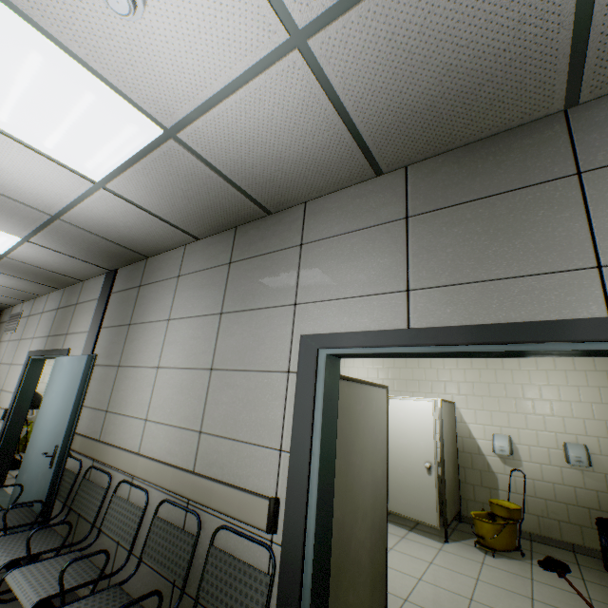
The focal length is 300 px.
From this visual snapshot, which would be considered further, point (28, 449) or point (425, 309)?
point (28, 449)

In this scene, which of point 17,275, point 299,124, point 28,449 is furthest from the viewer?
point 17,275

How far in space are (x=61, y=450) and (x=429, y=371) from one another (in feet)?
19.6

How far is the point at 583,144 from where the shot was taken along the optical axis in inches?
58.1

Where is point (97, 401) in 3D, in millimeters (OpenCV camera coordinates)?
(-2384, 1124, 3508)

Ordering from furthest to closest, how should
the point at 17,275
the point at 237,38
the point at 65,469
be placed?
the point at 17,275, the point at 65,469, the point at 237,38

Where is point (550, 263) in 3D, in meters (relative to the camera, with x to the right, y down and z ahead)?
(1.15, -0.19, 1.41)

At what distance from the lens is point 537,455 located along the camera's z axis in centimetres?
495

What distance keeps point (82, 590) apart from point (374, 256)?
3.72 metres

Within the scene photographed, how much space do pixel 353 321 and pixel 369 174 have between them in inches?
40.8

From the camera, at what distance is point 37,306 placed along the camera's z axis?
6078 millimetres

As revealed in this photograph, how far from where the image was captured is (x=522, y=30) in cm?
125

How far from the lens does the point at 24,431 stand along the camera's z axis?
5.76m

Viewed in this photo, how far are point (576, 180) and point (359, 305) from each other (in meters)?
1.21

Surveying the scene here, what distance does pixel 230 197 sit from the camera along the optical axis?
8.14 ft

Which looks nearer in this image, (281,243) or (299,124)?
(299,124)

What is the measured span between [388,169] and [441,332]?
3.81ft

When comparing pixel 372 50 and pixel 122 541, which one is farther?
pixel 122 541

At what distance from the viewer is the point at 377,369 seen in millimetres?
6891

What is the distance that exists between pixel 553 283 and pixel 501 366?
5.03 metres

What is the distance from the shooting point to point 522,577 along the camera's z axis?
358cm

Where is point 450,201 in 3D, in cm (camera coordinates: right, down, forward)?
(86, -60, 178)

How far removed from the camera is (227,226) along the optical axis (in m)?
2.93
